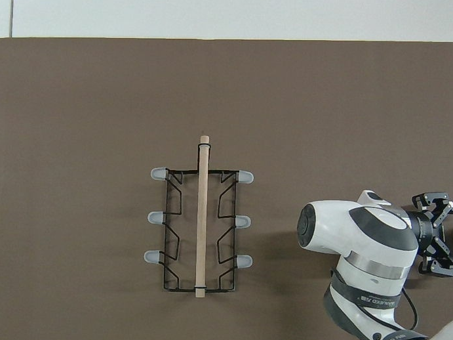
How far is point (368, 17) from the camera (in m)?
0.911
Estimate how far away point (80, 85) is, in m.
0.890
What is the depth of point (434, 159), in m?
0.875
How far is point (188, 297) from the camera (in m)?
0.845
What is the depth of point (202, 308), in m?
0.843
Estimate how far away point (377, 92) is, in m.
0.888
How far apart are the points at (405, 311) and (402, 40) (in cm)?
53.5
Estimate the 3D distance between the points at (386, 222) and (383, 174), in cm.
28.2
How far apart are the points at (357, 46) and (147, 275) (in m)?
0.614
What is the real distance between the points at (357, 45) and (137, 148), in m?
0.483
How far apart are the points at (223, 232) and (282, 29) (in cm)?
43.1
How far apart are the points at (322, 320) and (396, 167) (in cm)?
33.1
